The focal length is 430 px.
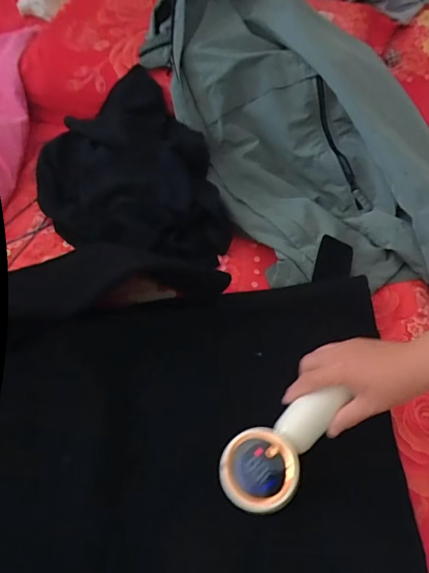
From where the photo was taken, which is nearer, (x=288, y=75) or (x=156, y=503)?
(x=156, y=503)

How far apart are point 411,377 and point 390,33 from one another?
2.638 ft

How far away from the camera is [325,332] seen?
1.700 ft

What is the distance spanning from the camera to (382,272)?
1.938 feet

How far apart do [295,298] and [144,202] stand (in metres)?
0.251

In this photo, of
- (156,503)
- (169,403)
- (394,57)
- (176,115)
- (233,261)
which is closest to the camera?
(156,503)

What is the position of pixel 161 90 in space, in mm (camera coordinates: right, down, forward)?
(-91, -333, 727)

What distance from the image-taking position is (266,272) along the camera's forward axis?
23.82 inches

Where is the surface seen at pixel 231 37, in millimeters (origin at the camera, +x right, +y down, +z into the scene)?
(28, -398, 683)

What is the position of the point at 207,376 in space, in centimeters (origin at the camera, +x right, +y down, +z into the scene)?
(-0.8, 10.6, 50.0)

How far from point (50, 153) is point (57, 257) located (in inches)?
7.67

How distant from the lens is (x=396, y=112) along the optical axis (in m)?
0.642

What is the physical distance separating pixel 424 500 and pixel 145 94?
69.8 cm

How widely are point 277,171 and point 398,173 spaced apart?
0.183m

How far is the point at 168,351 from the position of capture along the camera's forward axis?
507mm

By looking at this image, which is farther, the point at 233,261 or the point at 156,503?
the point at 233,261

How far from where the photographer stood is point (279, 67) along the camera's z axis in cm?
66.0

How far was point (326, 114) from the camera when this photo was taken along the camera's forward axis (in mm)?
657

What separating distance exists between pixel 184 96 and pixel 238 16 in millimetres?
170

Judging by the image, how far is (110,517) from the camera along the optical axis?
0.415 m

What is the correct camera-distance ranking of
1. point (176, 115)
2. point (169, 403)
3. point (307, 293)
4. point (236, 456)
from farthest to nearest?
point (176, 115), point (307, 293), point (169, 403), point (236, 456)

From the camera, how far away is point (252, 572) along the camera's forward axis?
391 millimetres

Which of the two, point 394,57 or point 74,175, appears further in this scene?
point 394,57
